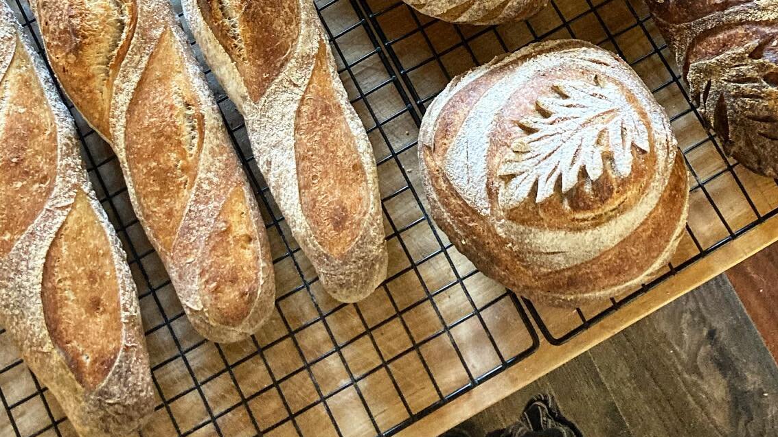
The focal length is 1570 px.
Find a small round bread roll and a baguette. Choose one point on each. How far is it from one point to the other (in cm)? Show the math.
Small round bread roll: at (555, 172), depth ~ 82.6 cm
Baguette: at (249, 14), depth ~ 88.8 cm
Difference in the image plane ~ 18.7 cm
Depth difference = 88.8 - 82.6 = 6.2 cm
Distance = sqrt(difference in the image plane**2 + depth difference**2) = sqrt(18.7**2 + 6.2**2) = 19.7 cm
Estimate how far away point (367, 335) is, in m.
0.926
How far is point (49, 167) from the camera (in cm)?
89.6
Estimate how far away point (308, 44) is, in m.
0.905
